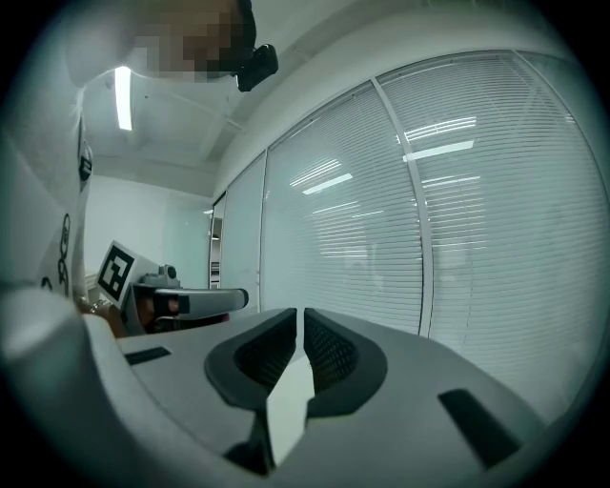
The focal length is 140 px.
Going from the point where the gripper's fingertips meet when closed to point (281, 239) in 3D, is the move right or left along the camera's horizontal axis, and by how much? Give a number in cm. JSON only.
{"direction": "left", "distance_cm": 15.8}

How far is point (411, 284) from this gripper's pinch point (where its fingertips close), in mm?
554

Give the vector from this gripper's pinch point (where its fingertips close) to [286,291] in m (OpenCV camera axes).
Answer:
(-0.118, 0.266, 0.790)

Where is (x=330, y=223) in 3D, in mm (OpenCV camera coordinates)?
(128, -96, 740)

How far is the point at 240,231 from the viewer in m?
1.431

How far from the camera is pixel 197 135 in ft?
6.770

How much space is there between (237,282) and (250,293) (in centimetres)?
27.9

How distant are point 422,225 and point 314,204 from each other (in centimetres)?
56.5

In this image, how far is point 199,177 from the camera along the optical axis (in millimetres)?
2539

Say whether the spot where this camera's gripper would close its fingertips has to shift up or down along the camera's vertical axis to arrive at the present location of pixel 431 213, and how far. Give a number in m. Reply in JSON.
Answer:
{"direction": "up", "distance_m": 0.160}

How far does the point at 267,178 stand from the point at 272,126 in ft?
2.269

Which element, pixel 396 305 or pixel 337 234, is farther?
pixel 337 234

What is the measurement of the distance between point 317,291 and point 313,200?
0.516m

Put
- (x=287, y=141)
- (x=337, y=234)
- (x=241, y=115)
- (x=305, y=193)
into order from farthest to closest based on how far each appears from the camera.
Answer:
1. (x=241, y=115)
2. (x=287, y=141)
3. (x=305, y=193)
4. (x=337, y=234)

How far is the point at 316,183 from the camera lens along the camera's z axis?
32.62 inches

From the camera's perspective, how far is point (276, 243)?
100.5 centimetres

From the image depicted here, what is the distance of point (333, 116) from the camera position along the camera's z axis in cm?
78.9

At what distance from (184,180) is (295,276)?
126.46 inches

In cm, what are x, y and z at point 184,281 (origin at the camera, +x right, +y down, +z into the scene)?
(-228.6, 75.1, 218.9)

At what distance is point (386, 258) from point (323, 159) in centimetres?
67.3

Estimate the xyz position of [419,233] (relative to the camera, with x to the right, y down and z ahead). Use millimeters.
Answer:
(431, -30, 461)

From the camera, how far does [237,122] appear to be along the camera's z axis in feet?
6.506

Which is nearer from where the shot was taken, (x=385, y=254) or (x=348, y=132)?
(x=385, y=254)

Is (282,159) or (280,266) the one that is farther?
(282,159)

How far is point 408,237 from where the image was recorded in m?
0.490

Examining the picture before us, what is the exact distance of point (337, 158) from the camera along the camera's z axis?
74.4 cm

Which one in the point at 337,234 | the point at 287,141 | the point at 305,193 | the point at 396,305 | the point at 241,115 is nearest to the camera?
the point at 396,305
